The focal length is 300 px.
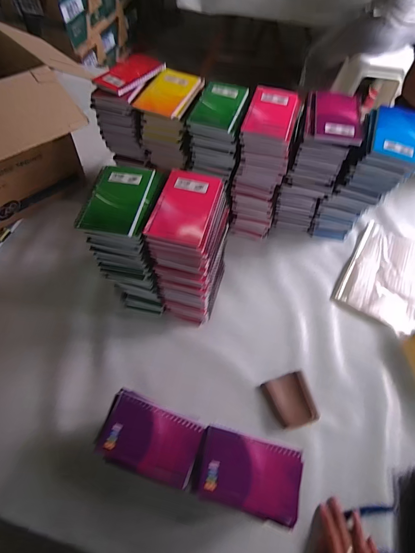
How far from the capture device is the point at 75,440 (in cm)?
55.8

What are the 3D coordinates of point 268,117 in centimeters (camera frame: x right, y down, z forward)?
(11.7, -30.3, 56.9)

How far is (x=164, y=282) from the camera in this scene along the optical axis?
537mm

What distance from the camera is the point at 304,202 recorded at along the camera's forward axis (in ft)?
2.294

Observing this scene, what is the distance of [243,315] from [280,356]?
11.5 centimetres

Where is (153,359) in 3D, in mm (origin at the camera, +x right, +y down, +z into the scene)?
(-113, 176, 629)

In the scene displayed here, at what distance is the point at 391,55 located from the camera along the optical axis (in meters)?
1.790

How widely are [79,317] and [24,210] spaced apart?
0.341 m

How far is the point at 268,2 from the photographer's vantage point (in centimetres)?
208.2

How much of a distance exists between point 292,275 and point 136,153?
0.468 m

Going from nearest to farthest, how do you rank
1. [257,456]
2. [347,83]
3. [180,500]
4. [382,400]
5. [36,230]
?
[257,456] < [180,500] < [382,400] < [36,230] < [347,83]

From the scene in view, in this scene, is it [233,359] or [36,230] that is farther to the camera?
[36,230]

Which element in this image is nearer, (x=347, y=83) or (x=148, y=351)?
(x=148, y=351)

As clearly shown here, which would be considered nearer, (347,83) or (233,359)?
(233,359)

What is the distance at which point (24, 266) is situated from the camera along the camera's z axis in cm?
75.3

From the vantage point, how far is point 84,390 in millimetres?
592

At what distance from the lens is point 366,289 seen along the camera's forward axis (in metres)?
0.699

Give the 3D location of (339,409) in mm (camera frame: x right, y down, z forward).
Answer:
(260, 261, 586)

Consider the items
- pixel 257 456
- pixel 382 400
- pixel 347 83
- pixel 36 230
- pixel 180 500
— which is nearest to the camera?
pixel 257 456

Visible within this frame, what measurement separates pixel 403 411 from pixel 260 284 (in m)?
0.372

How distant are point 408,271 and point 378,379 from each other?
0.290m

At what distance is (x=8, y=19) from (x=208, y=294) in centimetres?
261.3

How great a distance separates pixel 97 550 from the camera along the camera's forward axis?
50.1 cm
